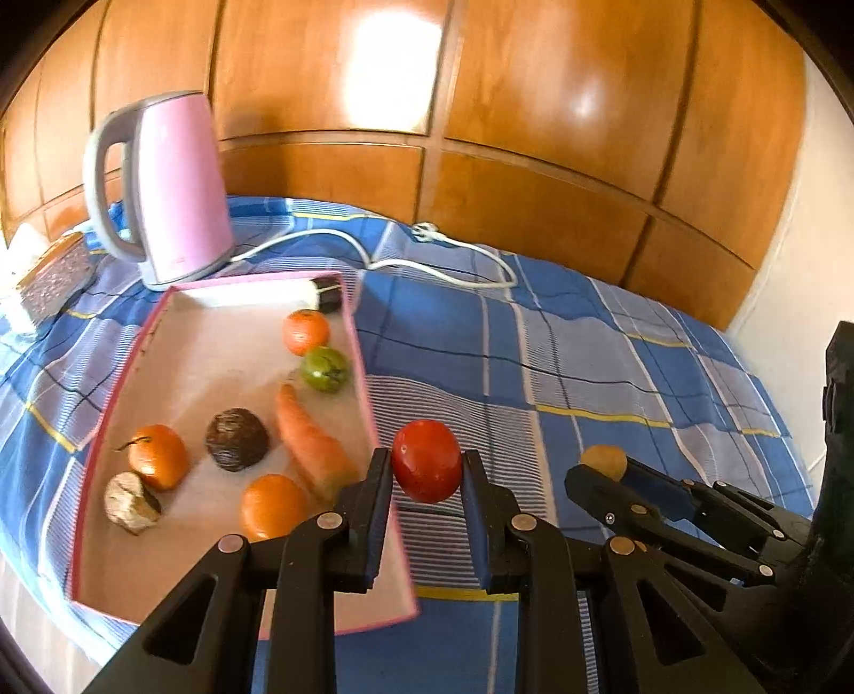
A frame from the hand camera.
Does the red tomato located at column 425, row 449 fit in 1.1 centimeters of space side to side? no
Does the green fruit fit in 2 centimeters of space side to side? no
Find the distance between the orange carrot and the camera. around 16 centimeters
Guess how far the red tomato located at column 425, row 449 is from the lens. around 11 centimeters
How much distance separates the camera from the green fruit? around 21 centimeters
